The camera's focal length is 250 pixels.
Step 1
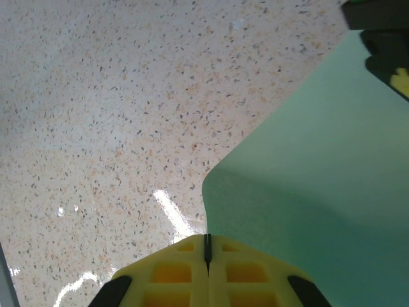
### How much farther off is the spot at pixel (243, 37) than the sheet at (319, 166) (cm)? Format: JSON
{"answer_cm": 3.0}

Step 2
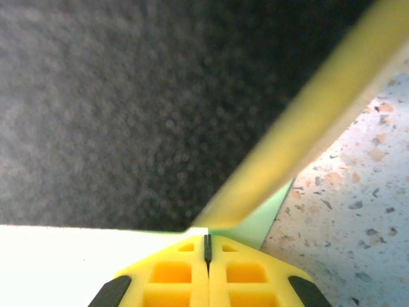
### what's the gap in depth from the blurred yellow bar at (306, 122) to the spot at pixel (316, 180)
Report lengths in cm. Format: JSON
{"answer_cm": 5.3}

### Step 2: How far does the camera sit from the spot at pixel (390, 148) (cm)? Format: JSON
{"answer_cm": 6.3}

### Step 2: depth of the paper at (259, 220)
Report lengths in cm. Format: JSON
{"answer_cm": 8.5}

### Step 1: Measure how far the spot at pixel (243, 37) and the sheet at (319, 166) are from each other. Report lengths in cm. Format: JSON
{"answer_cm": 8.9}

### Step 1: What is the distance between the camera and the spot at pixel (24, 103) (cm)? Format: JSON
{"answer_cm": 25.4}

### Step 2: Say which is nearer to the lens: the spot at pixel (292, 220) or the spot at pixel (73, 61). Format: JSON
{"answer": "spot at pixel (73, 61)"}

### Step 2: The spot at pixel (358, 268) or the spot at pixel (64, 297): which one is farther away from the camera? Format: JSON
{"answer": "spot at pixel (64, 297)"}

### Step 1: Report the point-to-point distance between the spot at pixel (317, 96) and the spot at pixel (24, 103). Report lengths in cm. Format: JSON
{"answer_cm": 27.4}

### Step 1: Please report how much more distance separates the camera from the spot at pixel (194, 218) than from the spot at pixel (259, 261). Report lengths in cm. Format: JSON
{"answer_cm": 8.2}

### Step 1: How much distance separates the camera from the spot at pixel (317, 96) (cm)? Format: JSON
{"answer_cm": 12.8}

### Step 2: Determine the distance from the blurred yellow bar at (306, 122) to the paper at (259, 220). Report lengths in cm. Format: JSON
{"answer_cm": 6.9}

